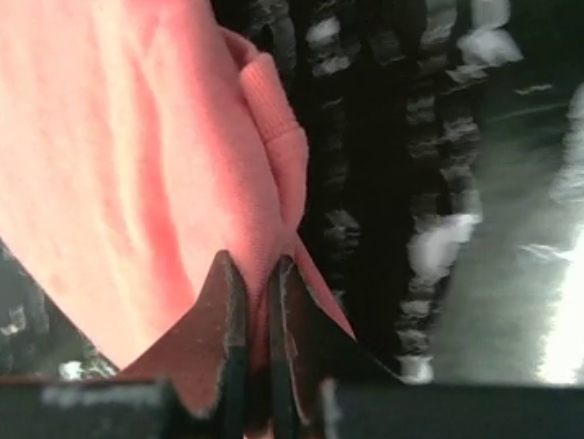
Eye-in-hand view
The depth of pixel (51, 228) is 26.5 centimetres.
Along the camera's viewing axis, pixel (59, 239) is 26.3 centimetres out.
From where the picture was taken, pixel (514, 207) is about 21.0 centimetres away.
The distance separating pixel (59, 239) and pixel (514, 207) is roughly 17.7 centimetres.
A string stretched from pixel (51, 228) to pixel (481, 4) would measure 18.8 centimetres.
